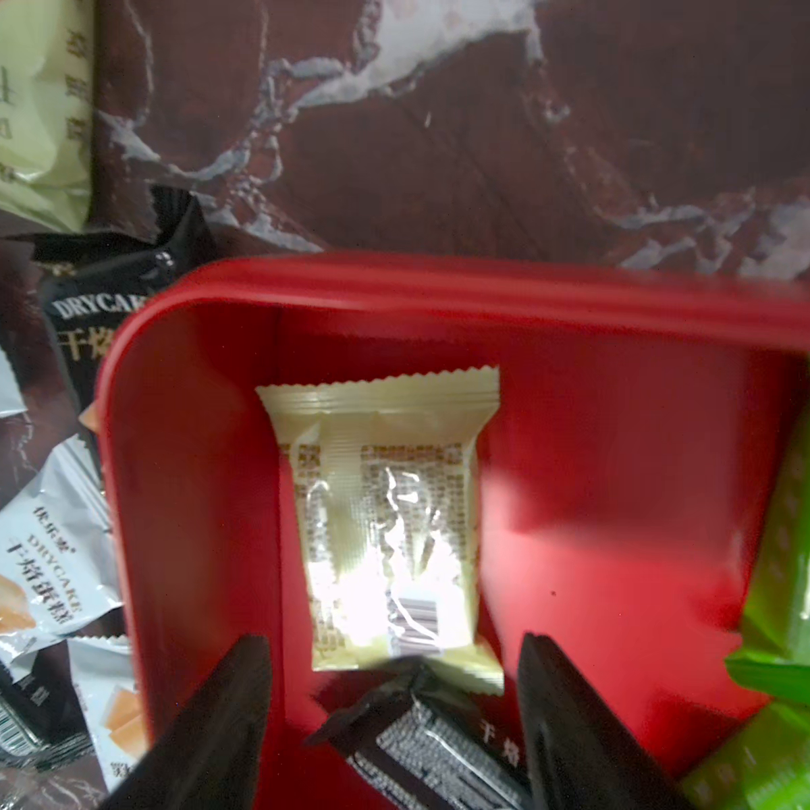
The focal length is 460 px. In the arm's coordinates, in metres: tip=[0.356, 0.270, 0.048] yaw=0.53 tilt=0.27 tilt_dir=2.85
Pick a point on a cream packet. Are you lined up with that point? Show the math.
Cream packet: at (384, 519)
Where the gripper would land: (408, 593)
Error right in the picture ≈ -0.006 m
Error up in the picture ≈ 0.020 m
Picture right, in the arm's axes = (cos(yaw), sin(yaw)) = (cos(0.53), sin(0.53)) = (0.863, 0.506)
Picture up, in the arm's axes = (-sin(yaw), cos(yaw)) = (-0.506, 0.863)
Move = error right × picture right + error up × picture up = -0.006 × (0.863, 0.506) + 0.020 × (-0.506, 0.863) = (-0.015, 0.014) m
Target = tip + move = (0.356, 0.270) + (-0.015, 0.014) = (0.341, 0.284) m
Distance to move = √((-0.015)² + 0.014²) = 0.021 m
Lined up (within 0.02 m)? 0.021 ≥ 0.02, so no
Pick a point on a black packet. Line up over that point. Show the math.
Black packet: at (426, 744)
Where the gripper would land: (408, 593)
Error right in the picture ≈ 0.005 m
Error up in the picture ≈ -0.047 m
Picture right, in the arm's axes = (cos(yaw), sin(yaw)) = (cos(0.53), sin(0.53)) = (0.863, 0.506)
Picture up, in the arm's axes = (-sin(yaw), cos(yaw)) = (-0.506, 0.863)
Move = error right × picture right + error up × picture up = 0.005 × (0.863, 0.506) + (-0.047) × (-0.506, 0.863) = (0.028, -0.038) m
Target = tip + move = (0.356, 0.270) + (0.028, -0.038) = (0.384, 0.232) m
Distance to move = √(0.028² + (-0.038)²) = 0.047 m
Lined up before moving (within 0.02 m)? 0.047 ≥ 0.02, so no
